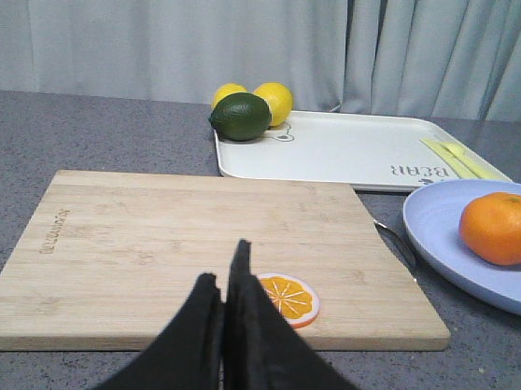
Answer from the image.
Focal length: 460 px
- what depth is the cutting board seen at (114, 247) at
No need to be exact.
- 39 cm.
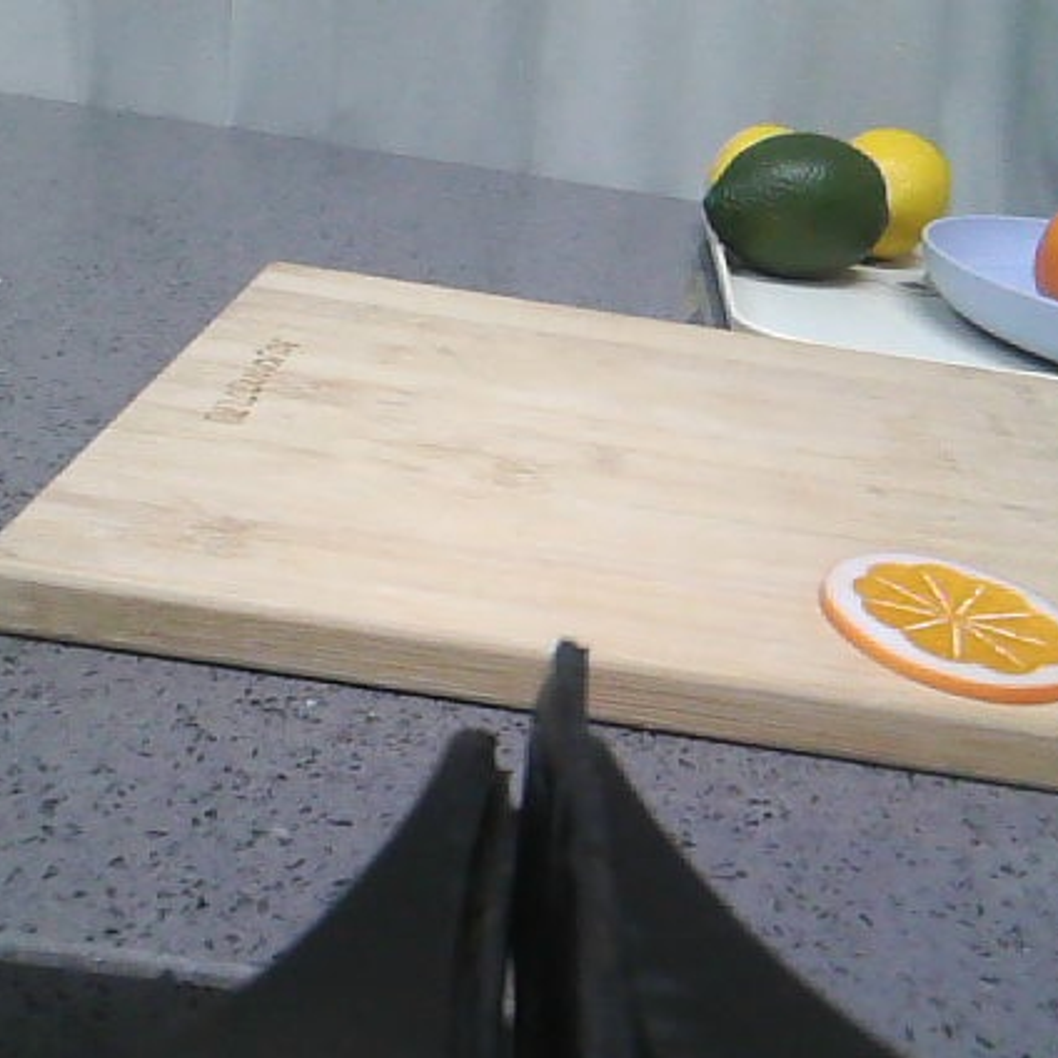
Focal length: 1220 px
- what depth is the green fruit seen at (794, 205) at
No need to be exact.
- 57 cm.
